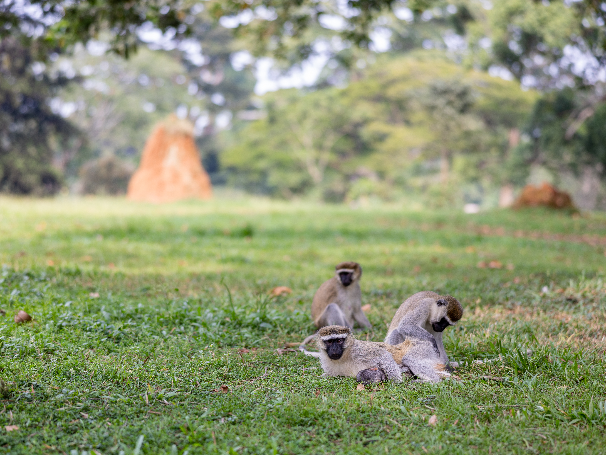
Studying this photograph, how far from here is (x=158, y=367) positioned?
3.79 m

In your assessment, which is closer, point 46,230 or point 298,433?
point 298,433

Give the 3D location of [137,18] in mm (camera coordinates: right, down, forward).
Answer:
(-2761, -3495, 9393)

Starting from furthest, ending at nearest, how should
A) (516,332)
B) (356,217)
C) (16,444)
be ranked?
(356,217) > (516,332) > (16,444)

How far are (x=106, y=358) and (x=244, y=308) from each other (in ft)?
4.86

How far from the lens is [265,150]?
34082mm

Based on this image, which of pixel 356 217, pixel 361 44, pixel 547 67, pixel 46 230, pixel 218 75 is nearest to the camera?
pixel 46 230

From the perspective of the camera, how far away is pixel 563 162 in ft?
91.3

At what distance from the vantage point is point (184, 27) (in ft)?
41.6

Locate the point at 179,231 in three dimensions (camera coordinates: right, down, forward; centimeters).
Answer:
(-244, 8, 1110)

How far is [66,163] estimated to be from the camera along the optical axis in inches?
1398

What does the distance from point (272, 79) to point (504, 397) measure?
123ft

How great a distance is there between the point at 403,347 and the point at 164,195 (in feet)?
64.9

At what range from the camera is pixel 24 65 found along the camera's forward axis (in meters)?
22.1

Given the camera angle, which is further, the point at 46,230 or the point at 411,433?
the point at 46,230

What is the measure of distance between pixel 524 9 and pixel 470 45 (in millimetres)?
3855

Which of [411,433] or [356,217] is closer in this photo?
[411,433]

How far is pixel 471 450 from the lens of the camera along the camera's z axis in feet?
9.26

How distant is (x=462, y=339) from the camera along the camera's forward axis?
4.48m

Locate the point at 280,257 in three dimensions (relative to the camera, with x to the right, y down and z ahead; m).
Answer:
(-0.35, 0.46, 8.66)

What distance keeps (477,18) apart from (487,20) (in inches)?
22.5

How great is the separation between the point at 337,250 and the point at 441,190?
1678cm

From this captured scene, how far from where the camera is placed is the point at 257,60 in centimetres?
2681
